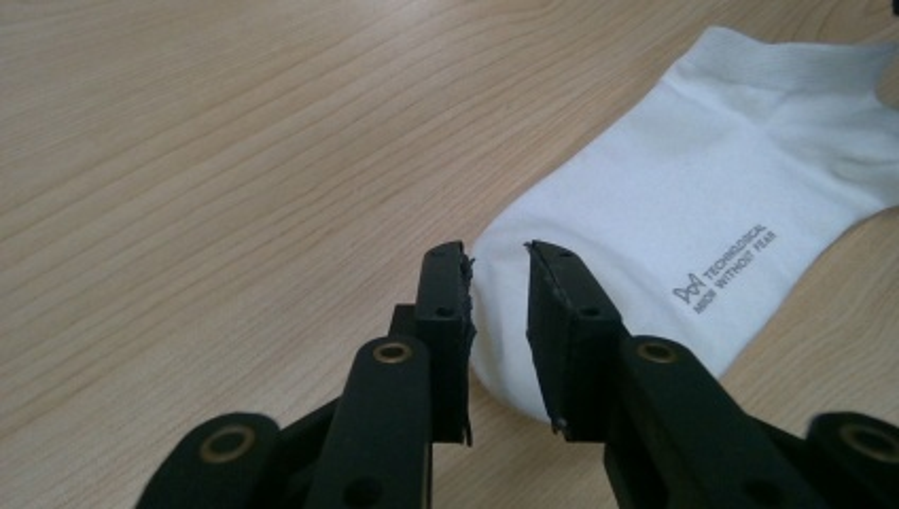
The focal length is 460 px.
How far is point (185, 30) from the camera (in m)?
0.196
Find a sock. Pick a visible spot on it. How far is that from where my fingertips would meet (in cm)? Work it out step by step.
Where the fingertips would meet: pixel (488, 285), depth ~ 11.4 cm
Sock: pixel (698, 206), depth ~ 16.5 cm
Ahead = object depth - fingertip depth = 16.5 - 11.4 = 5.1 cm
Right of the fingertips ~ 8.0 cm
Down from the fingertips ~ -2.5 cm
Straight-line distance = sqrt(ahead**2 + right**2 + down**2) = sqrt(5.1**2 + 8.0**2 + (-2.5)**2) = 9.8 cm
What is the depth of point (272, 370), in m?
0.141
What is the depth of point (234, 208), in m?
0.163
